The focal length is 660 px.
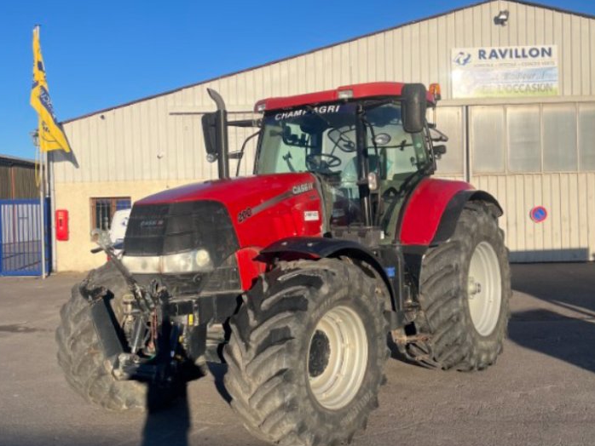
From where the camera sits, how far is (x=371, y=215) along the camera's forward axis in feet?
18.4

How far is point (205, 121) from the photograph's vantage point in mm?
6065

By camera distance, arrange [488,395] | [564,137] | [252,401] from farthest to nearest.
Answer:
1. [564,137]
2. [488,395]
3. [252,401]

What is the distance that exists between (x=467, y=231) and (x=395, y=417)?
6.44ft

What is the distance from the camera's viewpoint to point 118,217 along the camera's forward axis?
1265 cm

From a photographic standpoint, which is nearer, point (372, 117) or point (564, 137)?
point (372, 117)

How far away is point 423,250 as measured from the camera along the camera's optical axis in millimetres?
5701

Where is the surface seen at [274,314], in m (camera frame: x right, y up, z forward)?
(-0.15, -0.57, 4.09)

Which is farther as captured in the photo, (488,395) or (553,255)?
(553,255)

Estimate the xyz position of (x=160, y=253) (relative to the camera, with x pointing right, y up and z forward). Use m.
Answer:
(-0.95, -0.21, 4.56)

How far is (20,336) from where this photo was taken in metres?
9.23

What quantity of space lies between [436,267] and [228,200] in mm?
2084

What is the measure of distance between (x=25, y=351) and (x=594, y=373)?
6.47m

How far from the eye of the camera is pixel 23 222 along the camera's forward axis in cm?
1893

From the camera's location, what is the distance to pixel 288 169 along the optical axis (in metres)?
5.95

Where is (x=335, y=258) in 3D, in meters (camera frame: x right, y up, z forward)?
(0.28, -0.26, 4.77)

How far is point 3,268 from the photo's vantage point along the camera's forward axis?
1756 centimetres

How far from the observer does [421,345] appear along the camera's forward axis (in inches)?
229

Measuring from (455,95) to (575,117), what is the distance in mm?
2860

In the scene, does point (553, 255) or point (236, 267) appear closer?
point (236, 267)

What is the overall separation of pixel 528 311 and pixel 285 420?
6.65 m

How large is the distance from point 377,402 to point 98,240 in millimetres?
2276

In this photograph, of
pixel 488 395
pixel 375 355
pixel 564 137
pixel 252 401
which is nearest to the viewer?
pixel 252 401
